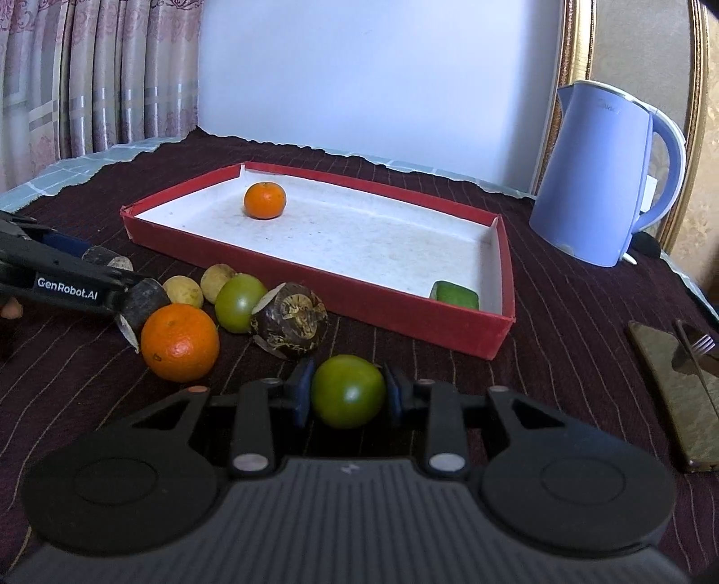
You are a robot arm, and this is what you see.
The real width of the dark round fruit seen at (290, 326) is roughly 3.7cm.
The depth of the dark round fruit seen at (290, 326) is 16.1cm.
